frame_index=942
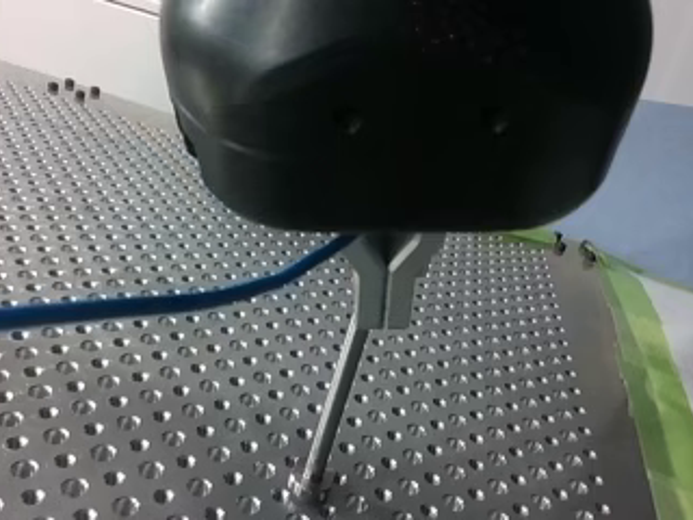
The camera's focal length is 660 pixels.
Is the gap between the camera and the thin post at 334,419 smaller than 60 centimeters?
yes
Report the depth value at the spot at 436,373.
36.9 centimeters
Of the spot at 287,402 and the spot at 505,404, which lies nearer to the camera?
the spot at 287,402
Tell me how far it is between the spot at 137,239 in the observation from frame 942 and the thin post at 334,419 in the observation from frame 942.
23.0 centimeters
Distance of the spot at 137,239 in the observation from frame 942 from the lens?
42.4 centimeters
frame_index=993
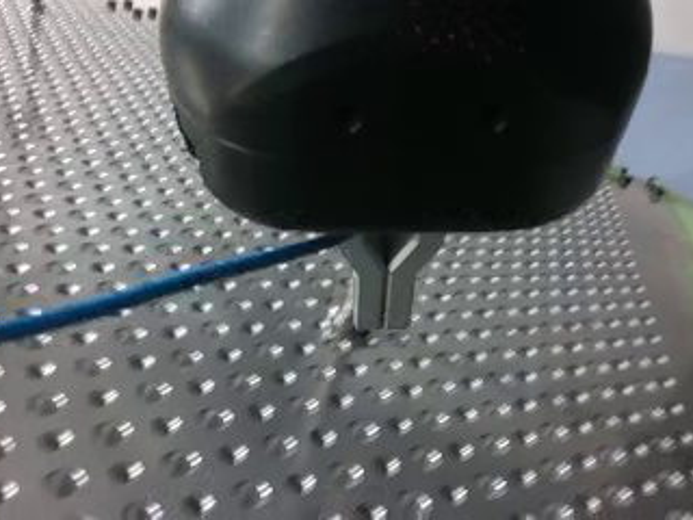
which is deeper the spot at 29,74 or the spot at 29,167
the spot at 29,74
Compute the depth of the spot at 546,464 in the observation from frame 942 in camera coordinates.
32.1 centimeters
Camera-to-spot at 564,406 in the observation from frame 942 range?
37.5 centimeters
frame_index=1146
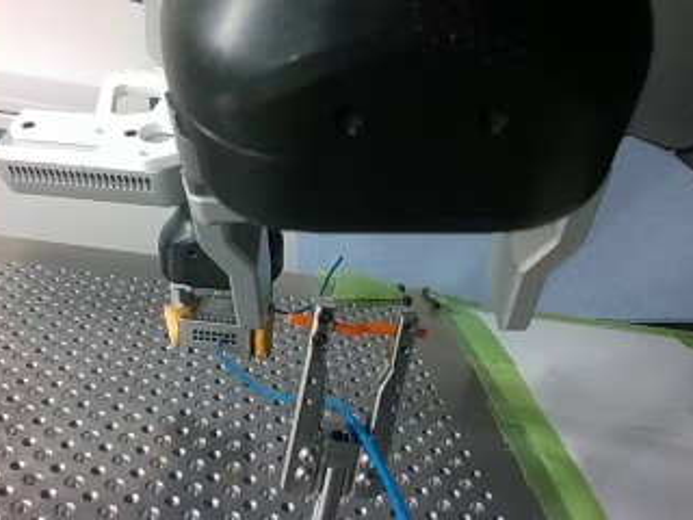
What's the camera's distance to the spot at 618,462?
45.8 centimeters
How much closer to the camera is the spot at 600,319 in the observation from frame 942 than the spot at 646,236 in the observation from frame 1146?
37.3 centimeters
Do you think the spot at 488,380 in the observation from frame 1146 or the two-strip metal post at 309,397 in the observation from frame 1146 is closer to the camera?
the two-strip metal post at 309,397 in the observation from frame 1146
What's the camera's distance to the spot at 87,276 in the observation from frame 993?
23.3 centimeters
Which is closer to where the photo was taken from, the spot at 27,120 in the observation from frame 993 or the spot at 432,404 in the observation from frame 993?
the spot at 432,404 in the observation from frame 993
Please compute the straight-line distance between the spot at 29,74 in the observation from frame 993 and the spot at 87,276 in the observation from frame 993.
24.3 centimeters
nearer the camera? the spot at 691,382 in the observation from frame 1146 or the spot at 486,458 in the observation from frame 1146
the spot at 486,458 in the observation from frame 1146
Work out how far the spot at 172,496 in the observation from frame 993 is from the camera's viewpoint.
15.7 centimeters
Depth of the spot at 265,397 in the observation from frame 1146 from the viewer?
44.1 centimeters
